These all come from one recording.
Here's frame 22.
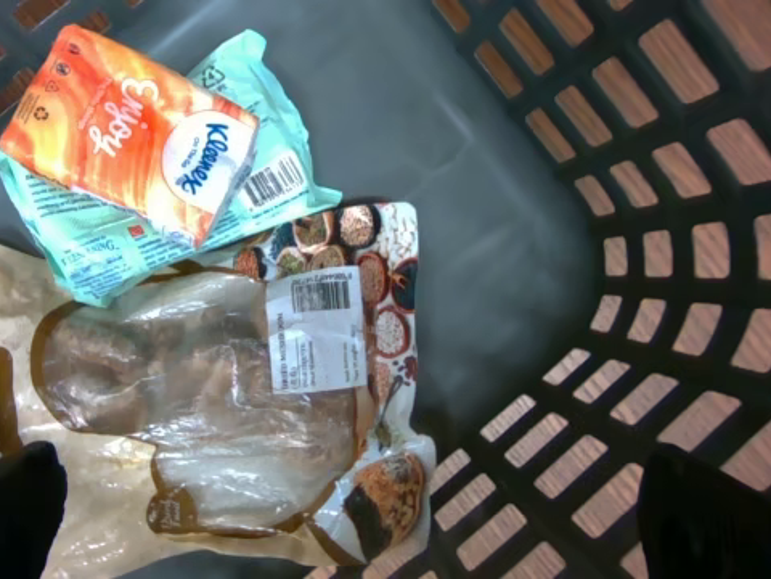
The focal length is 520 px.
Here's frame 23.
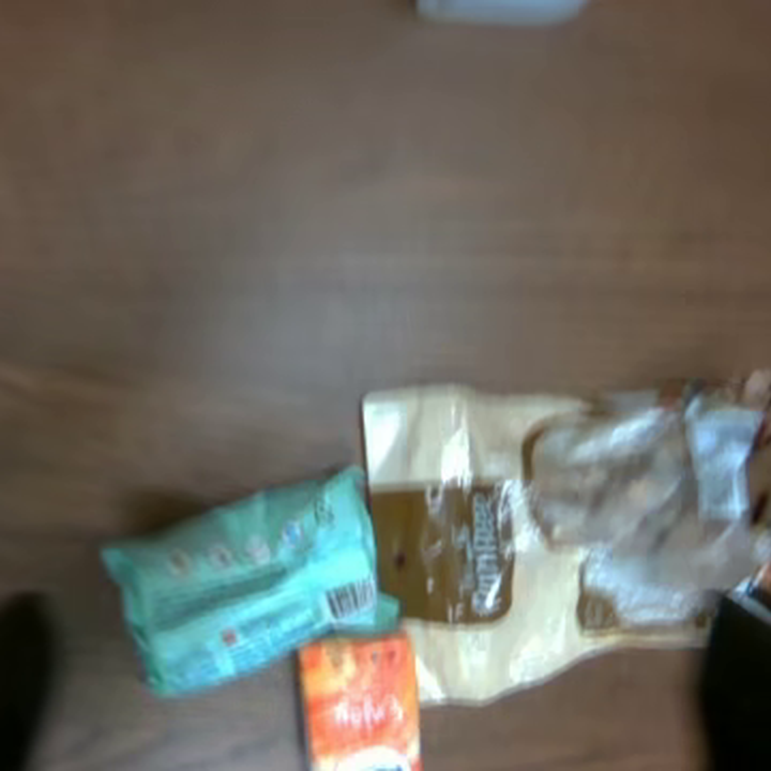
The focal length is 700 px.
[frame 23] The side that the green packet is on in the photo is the left.
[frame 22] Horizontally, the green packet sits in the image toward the left.
